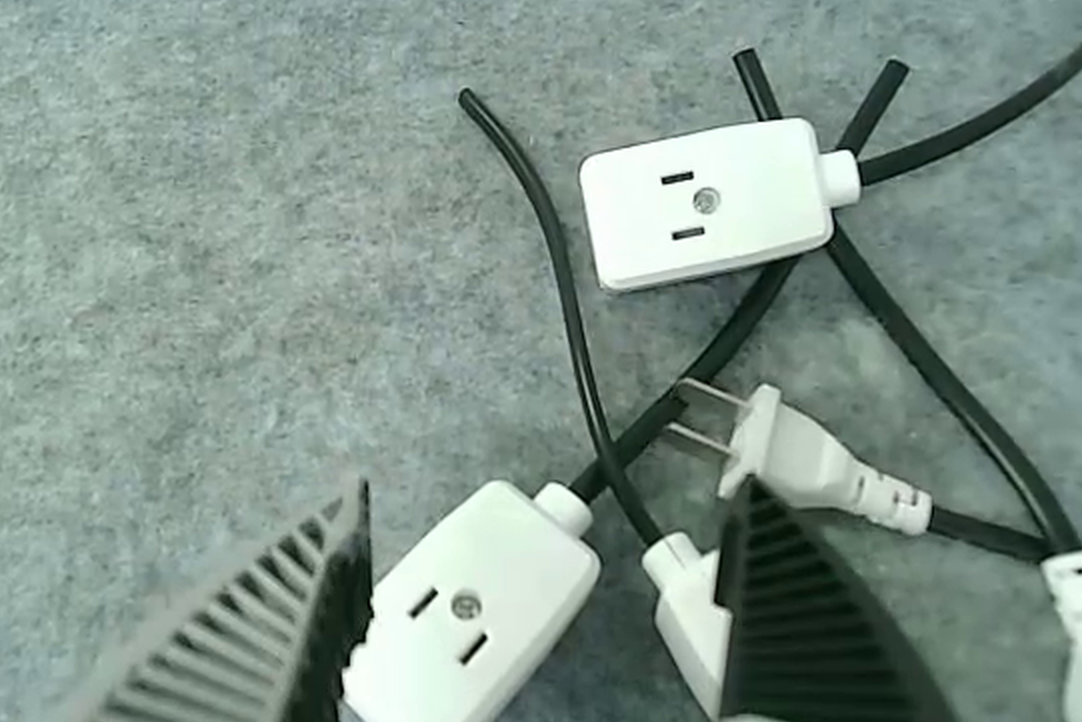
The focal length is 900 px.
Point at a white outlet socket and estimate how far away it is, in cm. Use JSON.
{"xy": [471, 625], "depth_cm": 16.1}
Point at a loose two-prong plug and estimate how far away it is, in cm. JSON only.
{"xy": [791, 457], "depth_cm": 17.8}
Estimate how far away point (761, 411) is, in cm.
18.0
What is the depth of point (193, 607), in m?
0.096
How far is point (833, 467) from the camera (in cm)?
17.7
